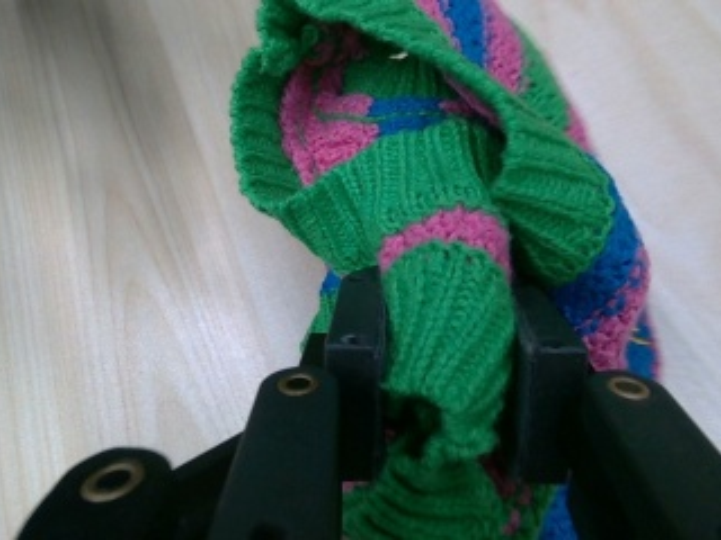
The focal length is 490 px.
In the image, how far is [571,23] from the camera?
0.581 ft

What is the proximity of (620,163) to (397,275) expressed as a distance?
0.11 metres

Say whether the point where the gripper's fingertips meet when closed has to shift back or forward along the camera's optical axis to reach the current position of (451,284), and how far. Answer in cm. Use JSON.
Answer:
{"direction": "back", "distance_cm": 3.2}

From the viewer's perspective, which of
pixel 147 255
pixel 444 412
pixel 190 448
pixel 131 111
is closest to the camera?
pixel 444 412

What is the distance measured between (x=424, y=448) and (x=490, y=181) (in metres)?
0.05

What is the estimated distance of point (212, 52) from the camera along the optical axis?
8.06 inches

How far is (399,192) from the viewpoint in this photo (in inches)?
3.57

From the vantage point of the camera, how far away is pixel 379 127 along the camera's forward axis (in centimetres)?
9.8

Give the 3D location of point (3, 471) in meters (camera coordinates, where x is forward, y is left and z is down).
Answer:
(0.162, 0.114, 0.065)

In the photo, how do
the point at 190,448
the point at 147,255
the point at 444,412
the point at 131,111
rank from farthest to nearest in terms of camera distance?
1. the point at 131,111
2. the point at 147,255
3. the point at 190,448
4. the point at 444,412

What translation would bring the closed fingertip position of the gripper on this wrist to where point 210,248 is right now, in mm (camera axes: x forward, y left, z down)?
(63, 67, -14)

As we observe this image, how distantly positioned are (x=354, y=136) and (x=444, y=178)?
0.073ft

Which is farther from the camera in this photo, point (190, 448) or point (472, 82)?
point (190, 448)

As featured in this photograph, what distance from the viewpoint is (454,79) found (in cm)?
9.0

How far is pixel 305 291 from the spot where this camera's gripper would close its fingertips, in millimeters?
60

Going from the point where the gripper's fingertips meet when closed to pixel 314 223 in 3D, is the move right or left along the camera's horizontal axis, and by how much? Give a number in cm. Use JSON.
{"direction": "left", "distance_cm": 2.3}

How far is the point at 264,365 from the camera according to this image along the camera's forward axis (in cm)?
15.7

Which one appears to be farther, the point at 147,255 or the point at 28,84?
the point at 28,84

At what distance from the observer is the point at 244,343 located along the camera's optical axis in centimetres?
16.1

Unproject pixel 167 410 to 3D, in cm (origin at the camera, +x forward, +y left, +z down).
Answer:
(15.8, 6.1, 4.5)

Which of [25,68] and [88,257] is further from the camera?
[25,68]

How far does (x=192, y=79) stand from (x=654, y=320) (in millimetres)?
190

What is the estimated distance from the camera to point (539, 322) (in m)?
0.08

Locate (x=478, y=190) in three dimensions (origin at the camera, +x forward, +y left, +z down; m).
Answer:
(0.088, -0.022, -0.015)

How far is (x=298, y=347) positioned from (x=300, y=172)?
2.73 inches

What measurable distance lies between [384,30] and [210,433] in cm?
12.4

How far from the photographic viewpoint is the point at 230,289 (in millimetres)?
168
